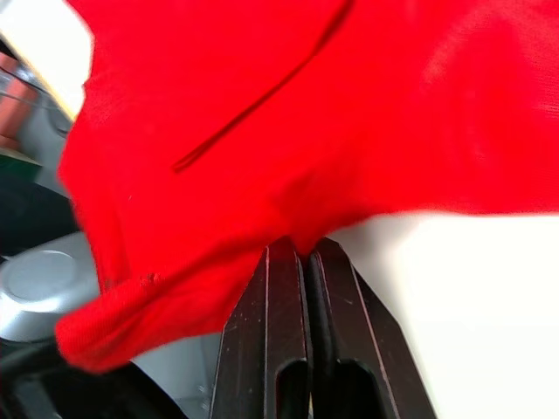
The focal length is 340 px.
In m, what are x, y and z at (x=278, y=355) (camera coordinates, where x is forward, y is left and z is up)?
(0.056, 0.000, -0.024)

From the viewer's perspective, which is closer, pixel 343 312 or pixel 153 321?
pixel 343 312

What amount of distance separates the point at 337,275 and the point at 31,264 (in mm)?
352

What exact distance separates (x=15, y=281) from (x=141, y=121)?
0.887 feet

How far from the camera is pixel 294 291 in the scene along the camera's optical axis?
0.217 ft

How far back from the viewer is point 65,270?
0.323 m

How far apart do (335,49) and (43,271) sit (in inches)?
13.13

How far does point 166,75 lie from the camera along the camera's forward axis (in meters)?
0.135

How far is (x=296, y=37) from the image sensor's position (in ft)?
0.394

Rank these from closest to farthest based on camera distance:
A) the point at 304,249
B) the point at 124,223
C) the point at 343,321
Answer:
the point at 343,321 → the point at 304,249 → the point at 124,223

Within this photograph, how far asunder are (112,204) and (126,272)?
0.098 ft

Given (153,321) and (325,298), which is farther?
(153,321)

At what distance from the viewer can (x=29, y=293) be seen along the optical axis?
0.989 feet

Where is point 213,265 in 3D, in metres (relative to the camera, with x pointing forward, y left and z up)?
(0.103, 0.020, -0.018)

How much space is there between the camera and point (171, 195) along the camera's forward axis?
4.74 inches

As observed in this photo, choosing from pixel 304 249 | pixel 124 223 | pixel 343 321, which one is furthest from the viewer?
pixel 124 223

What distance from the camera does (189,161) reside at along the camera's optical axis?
0.123 meters

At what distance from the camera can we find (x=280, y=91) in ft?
0.387

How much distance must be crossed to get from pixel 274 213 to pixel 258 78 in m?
0.052

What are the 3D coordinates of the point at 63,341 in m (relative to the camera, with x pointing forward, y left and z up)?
(0.095, 0.061, -0.038)

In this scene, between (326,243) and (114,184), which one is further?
(114,184)

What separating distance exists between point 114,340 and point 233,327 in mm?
57

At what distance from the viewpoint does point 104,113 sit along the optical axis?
140 mm
